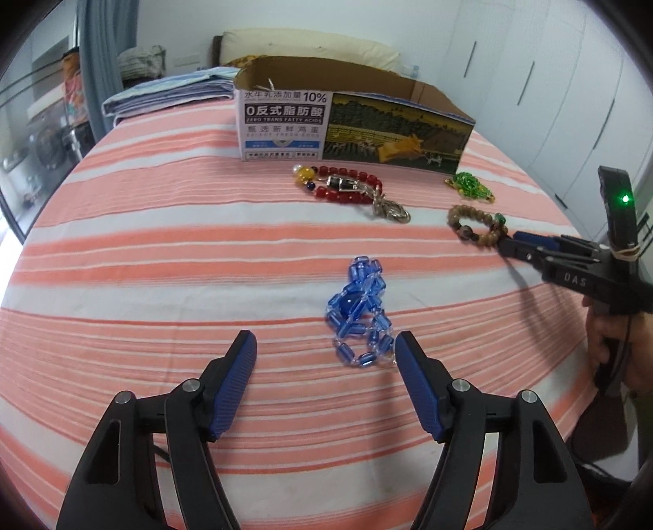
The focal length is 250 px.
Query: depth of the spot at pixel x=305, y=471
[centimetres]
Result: approx. 9.0 cm
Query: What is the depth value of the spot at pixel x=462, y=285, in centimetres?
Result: approx. 17.4 cm
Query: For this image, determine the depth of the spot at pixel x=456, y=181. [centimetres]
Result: approx. 27.6 cm
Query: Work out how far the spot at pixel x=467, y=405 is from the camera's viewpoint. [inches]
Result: approx. 2.5 in
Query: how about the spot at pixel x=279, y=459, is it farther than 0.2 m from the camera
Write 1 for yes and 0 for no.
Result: 0
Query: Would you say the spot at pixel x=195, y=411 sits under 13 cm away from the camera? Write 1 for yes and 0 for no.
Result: 1
